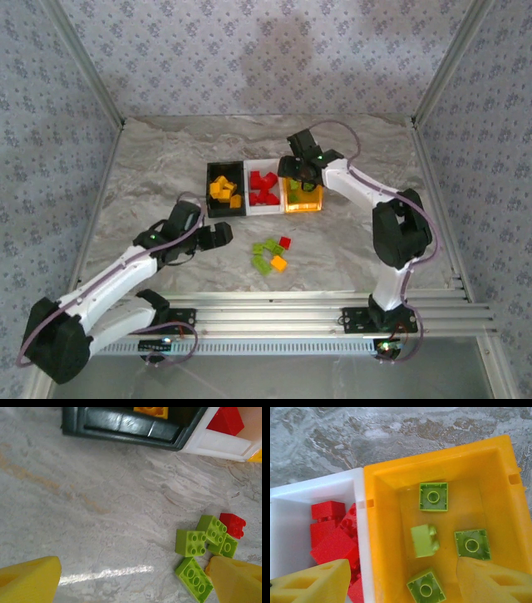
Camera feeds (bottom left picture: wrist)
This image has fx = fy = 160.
the loose red brick at column 232, row 524 separation from fingertips - 19.9 centimetres
viewer distance to the black bin at column 122, row 425 - 13.6 centimetres
the black bin at column 122, row 425 side relative to gripper (left/right) - left
